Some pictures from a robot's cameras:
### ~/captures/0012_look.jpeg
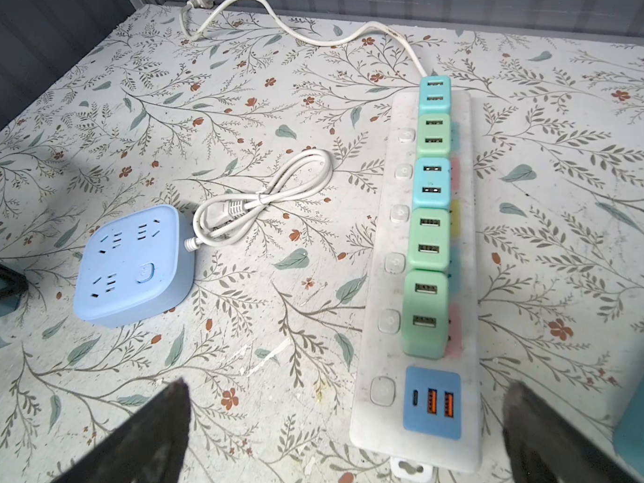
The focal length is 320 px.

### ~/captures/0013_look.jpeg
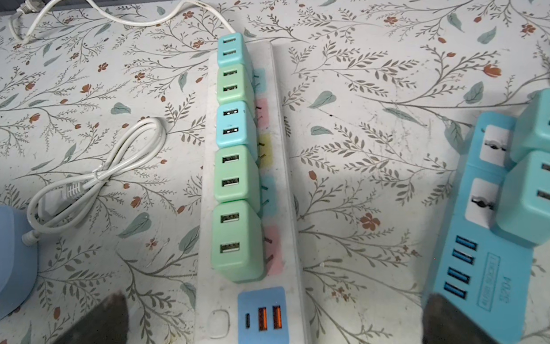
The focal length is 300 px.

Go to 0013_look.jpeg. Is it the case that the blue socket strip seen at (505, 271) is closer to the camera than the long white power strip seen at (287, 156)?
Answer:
yes
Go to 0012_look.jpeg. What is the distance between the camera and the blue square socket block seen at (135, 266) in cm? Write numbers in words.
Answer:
thirty centimetres
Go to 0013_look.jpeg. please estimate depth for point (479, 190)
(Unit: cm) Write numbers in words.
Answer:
twenty-two centimetres
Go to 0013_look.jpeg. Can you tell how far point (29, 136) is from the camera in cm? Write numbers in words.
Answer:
thirty-nine centimetres
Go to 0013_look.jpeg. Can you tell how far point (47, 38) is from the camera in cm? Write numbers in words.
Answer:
forty-nine centimetres
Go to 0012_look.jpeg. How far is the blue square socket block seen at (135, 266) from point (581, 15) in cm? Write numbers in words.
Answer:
fifty-seven centimetres
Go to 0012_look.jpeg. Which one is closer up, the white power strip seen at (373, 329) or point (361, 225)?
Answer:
the white power strip seen at (373, 329)
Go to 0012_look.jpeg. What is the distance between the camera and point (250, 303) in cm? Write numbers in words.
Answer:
twenty-nine centimetres
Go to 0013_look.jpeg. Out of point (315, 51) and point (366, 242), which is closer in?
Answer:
point (366, 242)
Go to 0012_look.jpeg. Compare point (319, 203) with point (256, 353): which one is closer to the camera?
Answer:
point (256, 353)
